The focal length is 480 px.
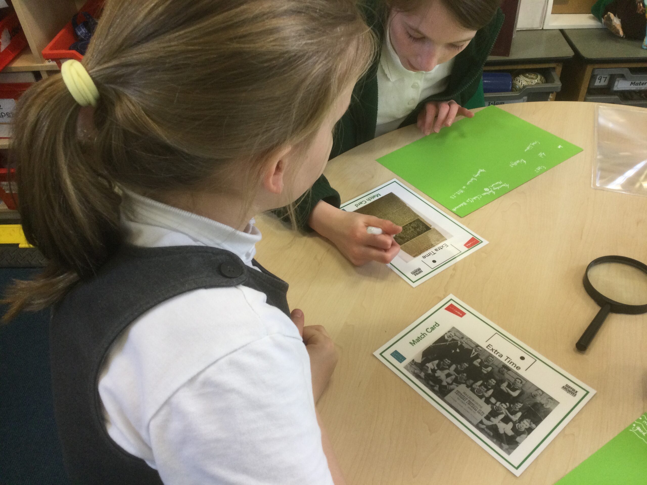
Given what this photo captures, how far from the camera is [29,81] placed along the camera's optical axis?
1.52 meters

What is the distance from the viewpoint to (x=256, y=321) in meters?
0.44

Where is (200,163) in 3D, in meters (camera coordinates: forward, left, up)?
(0.46, 0.12, 0.08)

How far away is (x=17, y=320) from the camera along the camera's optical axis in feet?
4.95

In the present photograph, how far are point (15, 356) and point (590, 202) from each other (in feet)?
5.05

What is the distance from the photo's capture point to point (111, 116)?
1.39 feet

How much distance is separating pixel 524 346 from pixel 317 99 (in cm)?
44

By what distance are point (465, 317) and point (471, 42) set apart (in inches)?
27.7

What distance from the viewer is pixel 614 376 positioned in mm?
621

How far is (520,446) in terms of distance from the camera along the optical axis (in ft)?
1.82

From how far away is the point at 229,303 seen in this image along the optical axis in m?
0.44

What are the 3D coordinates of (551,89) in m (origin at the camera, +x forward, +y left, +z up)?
(1.82, -0.86, 0.58)

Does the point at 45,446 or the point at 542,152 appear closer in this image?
the point at 542,152

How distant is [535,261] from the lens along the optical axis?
0.77 metres

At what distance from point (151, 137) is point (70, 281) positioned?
0.68 feet

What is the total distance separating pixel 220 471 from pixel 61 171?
301mm

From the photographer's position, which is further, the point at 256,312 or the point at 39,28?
the point at 39,28

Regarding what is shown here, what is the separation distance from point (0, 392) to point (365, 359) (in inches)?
46.5

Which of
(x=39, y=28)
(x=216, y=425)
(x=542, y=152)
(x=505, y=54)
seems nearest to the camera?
(x=216, y=425)

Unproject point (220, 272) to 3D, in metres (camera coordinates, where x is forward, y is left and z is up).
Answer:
(0.47, 0.10, -0.03)

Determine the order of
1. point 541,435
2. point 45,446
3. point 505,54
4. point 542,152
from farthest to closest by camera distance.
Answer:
point 505,54, point 45,446, point 542,152, point 541,435

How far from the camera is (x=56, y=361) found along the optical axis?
0.52m

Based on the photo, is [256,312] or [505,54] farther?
[505,54]
